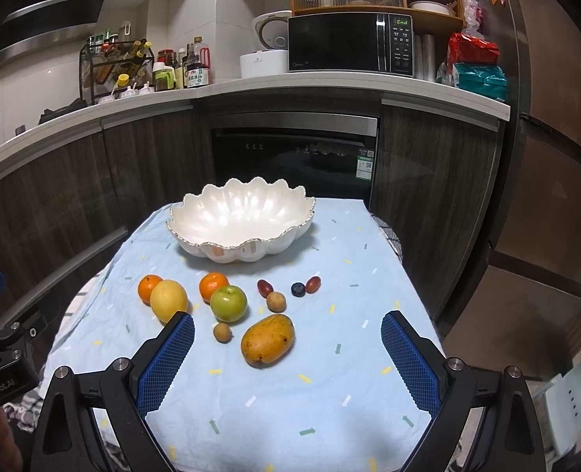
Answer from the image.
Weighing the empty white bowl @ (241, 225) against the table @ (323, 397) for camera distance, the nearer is the table.
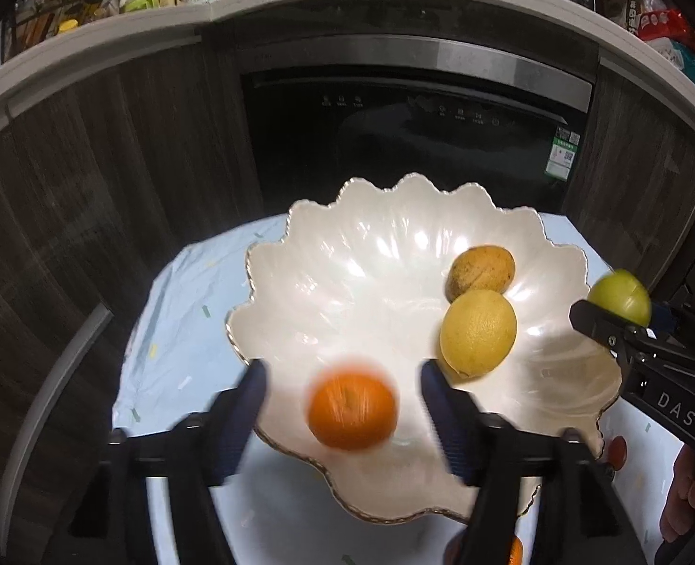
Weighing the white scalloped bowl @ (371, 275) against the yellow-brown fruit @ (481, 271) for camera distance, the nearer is the yellow-brown fruit.
